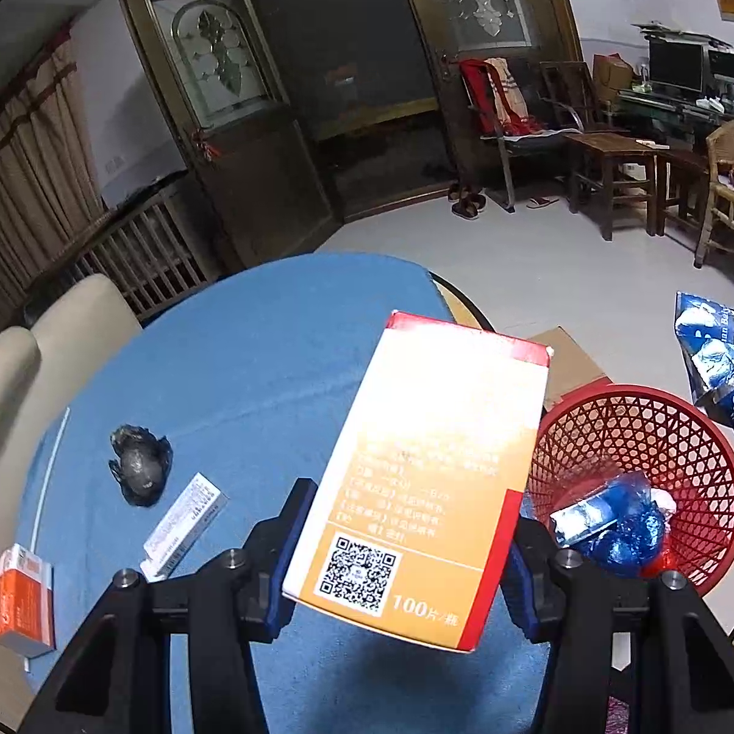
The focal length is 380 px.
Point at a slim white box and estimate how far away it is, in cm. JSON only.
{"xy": [186, 525], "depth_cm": 29.5}
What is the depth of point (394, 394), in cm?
9.3
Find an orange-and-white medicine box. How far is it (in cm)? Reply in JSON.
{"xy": [426, 480], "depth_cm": 8.4}
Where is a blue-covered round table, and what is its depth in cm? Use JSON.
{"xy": [250, 364], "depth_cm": 47.0}
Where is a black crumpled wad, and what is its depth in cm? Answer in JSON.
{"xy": [139, 465], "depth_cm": 32.9}
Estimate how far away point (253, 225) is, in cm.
178.1
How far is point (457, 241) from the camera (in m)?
1.85
